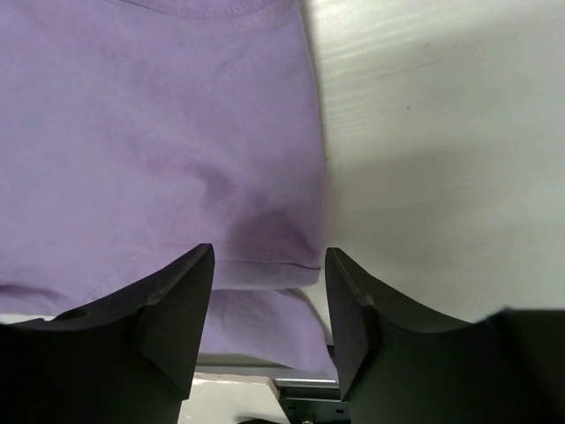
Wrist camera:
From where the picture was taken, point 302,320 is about 9.0 in away.
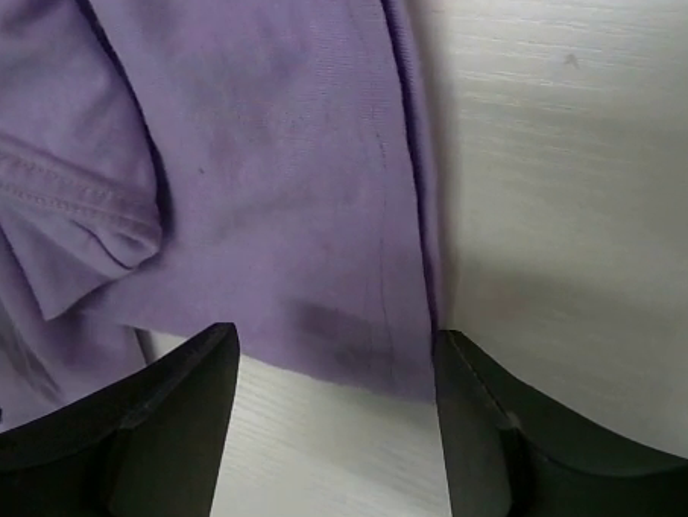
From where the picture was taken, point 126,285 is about 8.0 in away.
